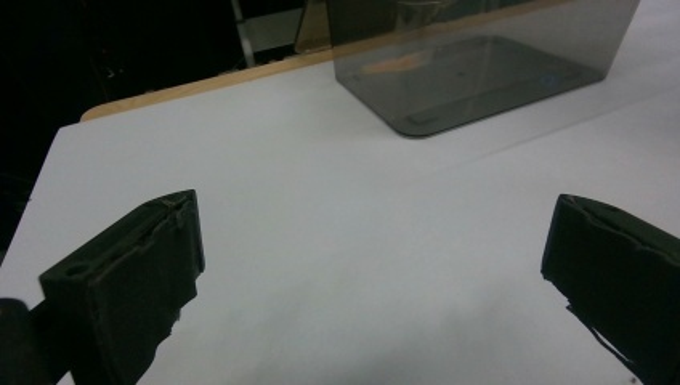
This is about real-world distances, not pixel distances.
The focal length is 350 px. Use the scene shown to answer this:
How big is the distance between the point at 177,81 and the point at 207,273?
1.687 metres

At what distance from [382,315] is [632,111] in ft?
0.903

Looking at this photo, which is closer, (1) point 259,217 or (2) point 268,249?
(2) point 268,249

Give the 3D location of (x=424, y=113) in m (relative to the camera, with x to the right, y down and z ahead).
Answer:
(0.063, -0.060, 0.263)

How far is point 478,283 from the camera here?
17.4 centimetres

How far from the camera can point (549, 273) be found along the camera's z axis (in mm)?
86

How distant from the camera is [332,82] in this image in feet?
1.232

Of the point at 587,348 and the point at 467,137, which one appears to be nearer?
the point at 587,348

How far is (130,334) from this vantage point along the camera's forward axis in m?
0.062

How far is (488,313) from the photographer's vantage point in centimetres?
16.2

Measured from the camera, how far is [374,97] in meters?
0.301

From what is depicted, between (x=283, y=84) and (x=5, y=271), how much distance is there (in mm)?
280

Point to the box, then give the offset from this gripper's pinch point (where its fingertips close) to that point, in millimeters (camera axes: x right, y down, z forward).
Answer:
(472, 72), offset (88, -96, 142)

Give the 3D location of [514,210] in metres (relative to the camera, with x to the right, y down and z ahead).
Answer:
(0.105, 0.011, 0.210)

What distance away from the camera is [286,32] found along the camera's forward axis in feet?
5.425

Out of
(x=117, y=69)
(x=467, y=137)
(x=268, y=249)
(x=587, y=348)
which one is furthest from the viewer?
(x=117, y=69)

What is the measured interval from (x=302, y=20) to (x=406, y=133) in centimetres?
22.5

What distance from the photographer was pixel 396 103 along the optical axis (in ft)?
0.879
